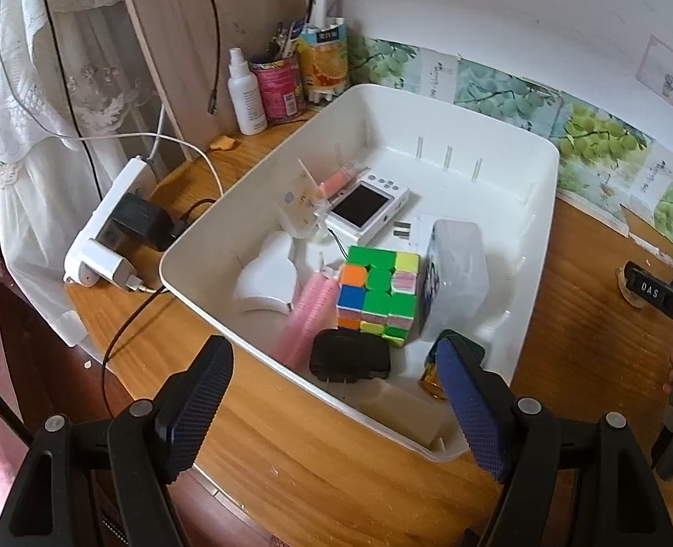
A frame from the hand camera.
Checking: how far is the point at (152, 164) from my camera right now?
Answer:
Looks like 368 millimeters.
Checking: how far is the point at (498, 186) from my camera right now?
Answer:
Looks like 346 millimeters.
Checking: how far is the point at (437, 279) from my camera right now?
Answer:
Looks like 200 millimeters.
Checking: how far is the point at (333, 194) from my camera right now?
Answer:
Looks like 321 millimeters.
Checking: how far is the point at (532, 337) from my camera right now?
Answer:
Looks like 254 millimeters.
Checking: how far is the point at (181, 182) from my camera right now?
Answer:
Looks like 404 millimeters.
